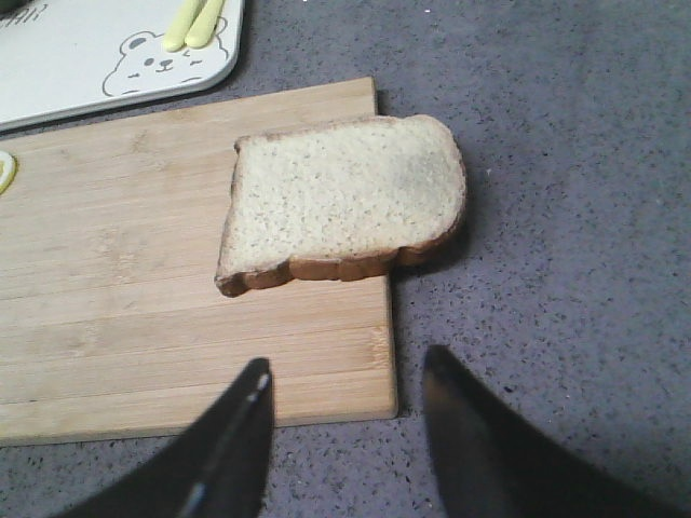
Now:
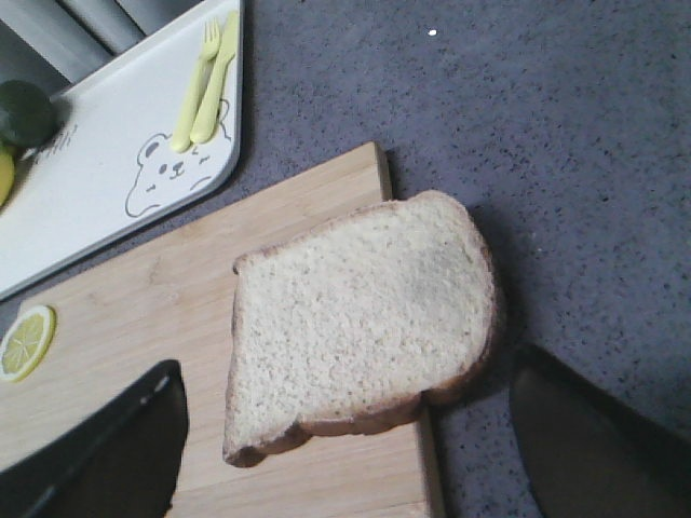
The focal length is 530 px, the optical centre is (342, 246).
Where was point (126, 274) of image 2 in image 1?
[107, 139]
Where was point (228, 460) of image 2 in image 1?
[220, 282]
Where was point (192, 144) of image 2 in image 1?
[185, 46]
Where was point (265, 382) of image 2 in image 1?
[260, 230]
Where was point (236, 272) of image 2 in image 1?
[238, 148]
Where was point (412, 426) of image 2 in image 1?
[381, 278]
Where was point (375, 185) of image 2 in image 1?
[369, 109]
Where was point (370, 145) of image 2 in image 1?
[369, 78]
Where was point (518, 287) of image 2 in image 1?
[472, 203]
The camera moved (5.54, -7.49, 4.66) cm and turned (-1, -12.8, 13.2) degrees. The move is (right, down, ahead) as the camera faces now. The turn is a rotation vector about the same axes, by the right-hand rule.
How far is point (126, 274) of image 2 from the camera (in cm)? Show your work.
Match in image 1: (107, 139)
Lens distortion: small
Without the rotation = (107, 139) rotated by (1, 12.8, -13.2) degrees = (219, 177)
Parallax in y = 177 - 274 = -97 px
Pixels from centre = 177 - 246 = -69 px
Depth = (focal length * move down - pixels from centre * move ahead) / parallax = (530 * (-7.49) - (-69) * 4.66) / (-97) = (-3969.7 - (-321.54)) / (-97) = -3648.16 / (-97) = 37.6 cm
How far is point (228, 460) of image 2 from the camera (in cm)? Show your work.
Match in image 1: (220, 282)
Lens distortion: small
Without the rotation = (220, 282) rotated by (1, 12.8, -13.2) degrees = (350, 285)
Parallax in y = 285 - 460 = -175 px
Pixels from centre = 285 - 246 = 39 px
Depth = (focal length * move down - pixels from centre * move ahead) / parallax = (530 * (-7.49) - 39 * 4.66) / (-175) = (-3969.7 - 181.74) / (-175) = -4151.44 / (-175) = 23.7 cm
